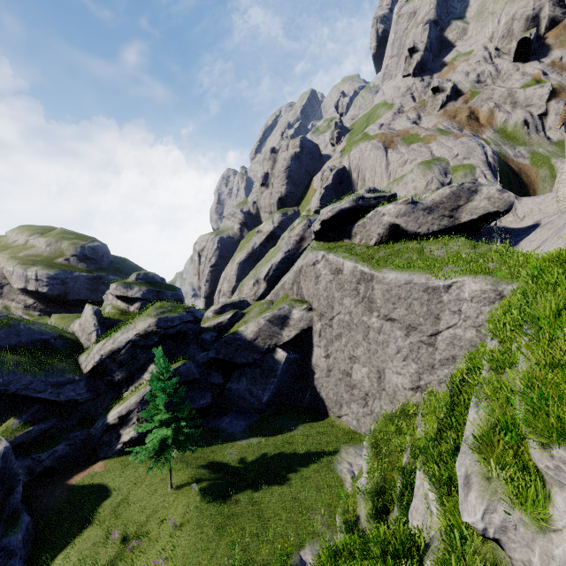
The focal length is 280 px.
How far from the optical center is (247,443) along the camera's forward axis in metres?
26.9

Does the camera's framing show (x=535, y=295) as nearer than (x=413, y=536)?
Yes

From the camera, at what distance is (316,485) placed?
68.6 ft

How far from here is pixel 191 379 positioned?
2744 cm

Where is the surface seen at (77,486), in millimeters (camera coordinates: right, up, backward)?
(-16949, -16804, -23328)

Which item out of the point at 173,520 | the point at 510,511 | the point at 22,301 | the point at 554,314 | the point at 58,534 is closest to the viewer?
the point at 510,511

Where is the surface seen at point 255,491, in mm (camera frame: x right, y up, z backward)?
(-2055, -15363, -20875)

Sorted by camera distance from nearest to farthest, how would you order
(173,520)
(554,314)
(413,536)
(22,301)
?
(554,314) < (413,536) < (173,520) < (22,301)

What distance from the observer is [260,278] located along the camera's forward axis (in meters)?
43.4

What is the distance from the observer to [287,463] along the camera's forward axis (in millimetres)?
23562

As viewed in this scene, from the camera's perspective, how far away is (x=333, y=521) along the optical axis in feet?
58.7

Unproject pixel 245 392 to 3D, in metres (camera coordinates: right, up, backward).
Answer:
(-4.32, -12.56, -32.53)

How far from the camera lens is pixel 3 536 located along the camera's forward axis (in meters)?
18.8

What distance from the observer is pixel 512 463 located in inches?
237

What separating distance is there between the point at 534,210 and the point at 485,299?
2489 centimetres

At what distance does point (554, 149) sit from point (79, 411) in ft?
243

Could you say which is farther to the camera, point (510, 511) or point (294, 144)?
point (294, 144)

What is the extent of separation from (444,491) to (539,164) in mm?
53650

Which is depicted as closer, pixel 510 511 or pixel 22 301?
pixel 510 511

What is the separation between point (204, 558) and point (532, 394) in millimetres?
19458

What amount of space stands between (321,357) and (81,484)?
2412 cm

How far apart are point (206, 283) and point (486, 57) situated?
81.2m

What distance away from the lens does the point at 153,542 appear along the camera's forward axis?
1792cm
